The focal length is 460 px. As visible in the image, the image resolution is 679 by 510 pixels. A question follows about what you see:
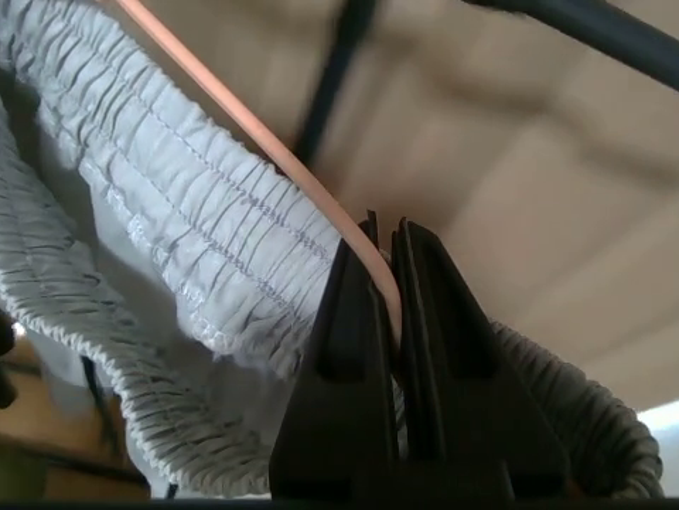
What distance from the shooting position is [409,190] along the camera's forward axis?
607 millimetres

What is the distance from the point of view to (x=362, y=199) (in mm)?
628

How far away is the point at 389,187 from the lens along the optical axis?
60.3 cm

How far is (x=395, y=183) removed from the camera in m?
0.597

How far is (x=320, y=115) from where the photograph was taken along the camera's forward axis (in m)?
0.508
